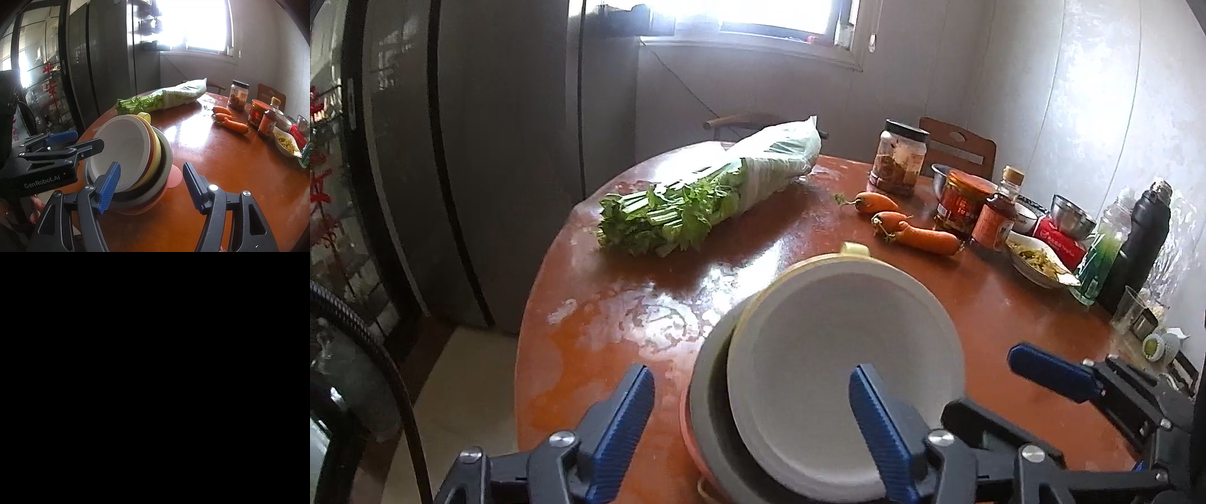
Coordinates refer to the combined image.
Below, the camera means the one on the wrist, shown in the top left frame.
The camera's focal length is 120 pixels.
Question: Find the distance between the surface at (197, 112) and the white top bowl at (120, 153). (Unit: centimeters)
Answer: Around 36.3 cm, point to point.

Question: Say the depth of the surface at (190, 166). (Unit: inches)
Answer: It's about 4.1 in away.

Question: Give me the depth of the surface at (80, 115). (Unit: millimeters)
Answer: Looks like 1425 mm.

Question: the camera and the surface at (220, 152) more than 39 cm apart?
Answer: Nope

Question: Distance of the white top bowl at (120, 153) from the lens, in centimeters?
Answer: I'd estimate 16.8 cm.

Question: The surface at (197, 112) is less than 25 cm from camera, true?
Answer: Nope

